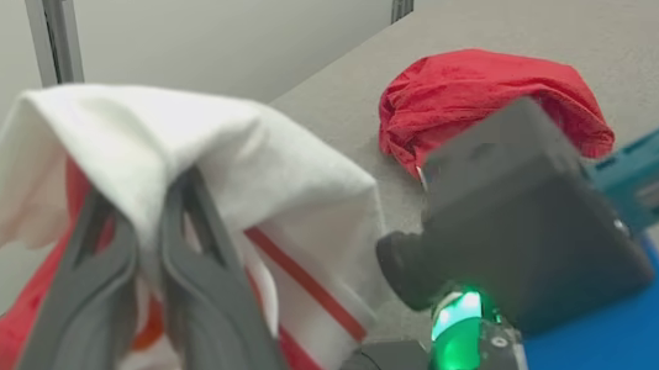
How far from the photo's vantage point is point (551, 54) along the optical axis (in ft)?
2.815

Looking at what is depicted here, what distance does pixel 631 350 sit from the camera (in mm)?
137

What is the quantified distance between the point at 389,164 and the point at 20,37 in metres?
0.473

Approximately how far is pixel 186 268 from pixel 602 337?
10.1 cm

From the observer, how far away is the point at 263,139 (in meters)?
0.107

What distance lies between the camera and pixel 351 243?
6.11 inches

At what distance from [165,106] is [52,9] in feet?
2.450

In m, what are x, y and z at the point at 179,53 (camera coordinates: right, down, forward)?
(-0.245, -0.221, 0.981)

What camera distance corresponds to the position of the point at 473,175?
0.151 m

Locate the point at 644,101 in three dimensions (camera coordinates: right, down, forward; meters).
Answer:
(0.331, -0.093, 0.744)

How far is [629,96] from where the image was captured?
755 mm

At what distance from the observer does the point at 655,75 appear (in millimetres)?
811

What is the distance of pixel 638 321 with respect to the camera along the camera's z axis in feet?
0.463

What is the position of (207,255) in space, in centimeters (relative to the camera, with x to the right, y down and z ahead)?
(-1.7, 1.0, 8.6)

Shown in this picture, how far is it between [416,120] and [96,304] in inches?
20.07

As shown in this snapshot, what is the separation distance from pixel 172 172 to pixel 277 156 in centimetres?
2.8

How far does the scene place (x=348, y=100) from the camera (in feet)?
2.447

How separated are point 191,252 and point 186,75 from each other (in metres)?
0.980
